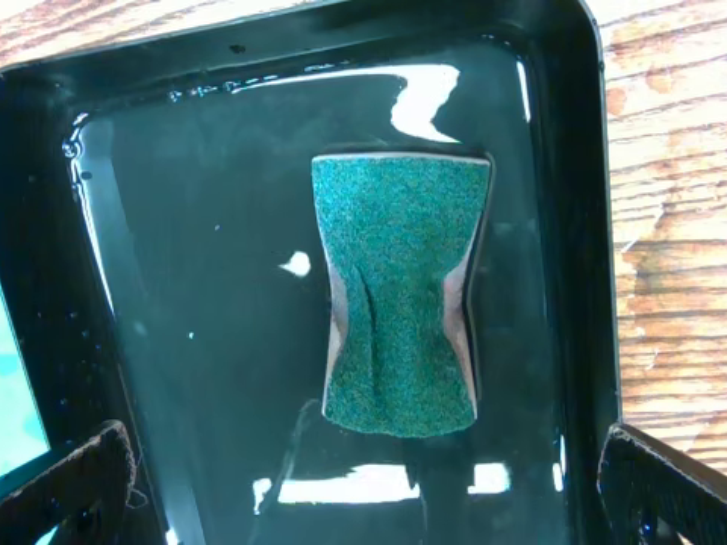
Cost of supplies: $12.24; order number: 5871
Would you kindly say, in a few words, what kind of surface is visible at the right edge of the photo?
A light wood-grain surface
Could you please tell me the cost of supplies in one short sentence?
The cost of supplies is $12.24.
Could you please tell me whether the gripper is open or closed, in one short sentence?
The gripper is open.
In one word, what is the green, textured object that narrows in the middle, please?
Sponge
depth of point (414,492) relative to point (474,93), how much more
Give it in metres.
0.035 meters
